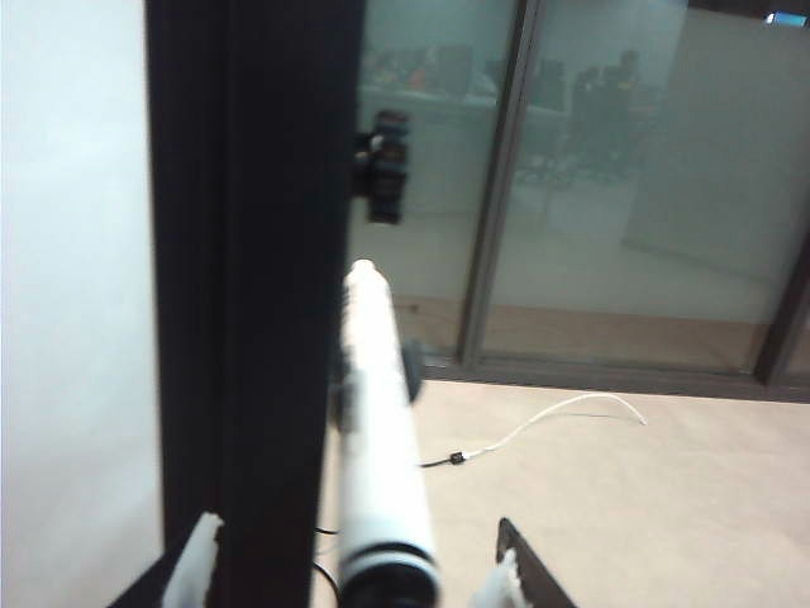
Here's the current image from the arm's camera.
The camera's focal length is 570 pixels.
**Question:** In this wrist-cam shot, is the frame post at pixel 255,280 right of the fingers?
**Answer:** No.

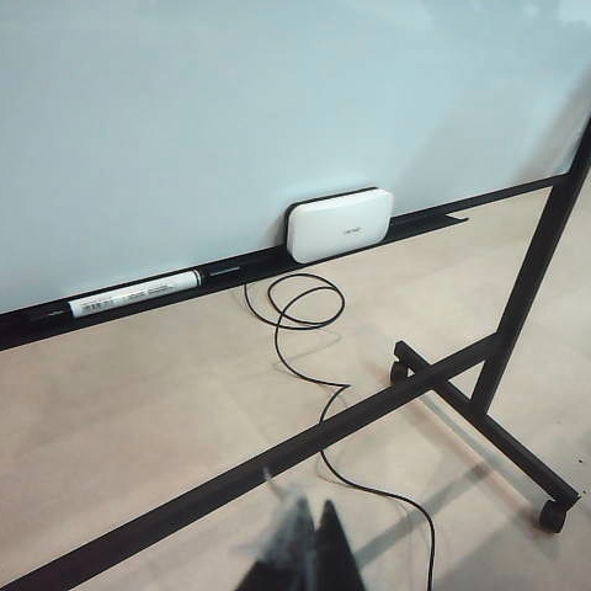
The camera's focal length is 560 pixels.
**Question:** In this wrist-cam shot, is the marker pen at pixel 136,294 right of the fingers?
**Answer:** No.

